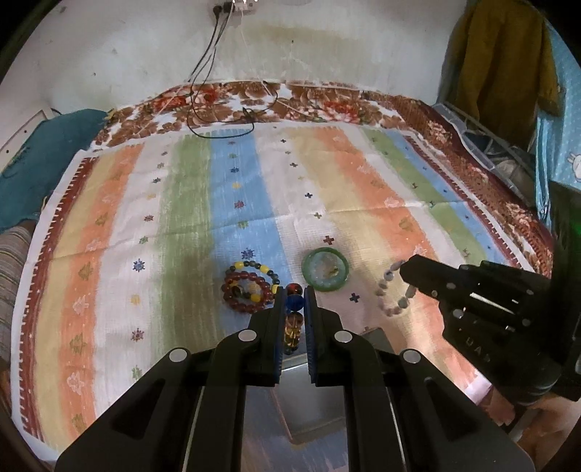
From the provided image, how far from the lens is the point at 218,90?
71.3 cm

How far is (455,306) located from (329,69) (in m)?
1.052

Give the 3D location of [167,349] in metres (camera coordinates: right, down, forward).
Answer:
(-0.167, 0.145, 0.233)

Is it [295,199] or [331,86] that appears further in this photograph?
[331,86]

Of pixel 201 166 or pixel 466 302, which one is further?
pixel 201 166

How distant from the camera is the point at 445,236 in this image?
43.9cm

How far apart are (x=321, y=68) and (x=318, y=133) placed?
0.442 m

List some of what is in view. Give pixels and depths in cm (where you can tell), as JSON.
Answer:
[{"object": "striped cloth", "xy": [181, 203], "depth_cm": 40.0}, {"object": "green bangle", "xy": [324, 271]}, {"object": "dark red bead bracelet", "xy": [247, 290]}, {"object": "yellow-and-dark bead bracelet", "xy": [256, 267]}]

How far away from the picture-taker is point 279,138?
1.953ft

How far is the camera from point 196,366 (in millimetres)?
65

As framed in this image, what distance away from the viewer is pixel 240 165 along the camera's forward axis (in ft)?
1.624

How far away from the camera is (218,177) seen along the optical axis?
46.0cm

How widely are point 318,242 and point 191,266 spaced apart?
0.703 feet

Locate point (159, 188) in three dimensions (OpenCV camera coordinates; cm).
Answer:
(-29.5, -11.1, 41.6)

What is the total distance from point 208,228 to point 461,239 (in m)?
0.568

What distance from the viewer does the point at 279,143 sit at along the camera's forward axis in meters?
0.575

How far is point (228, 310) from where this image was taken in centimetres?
28.7

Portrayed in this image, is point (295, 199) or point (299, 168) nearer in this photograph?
point (295, 199)
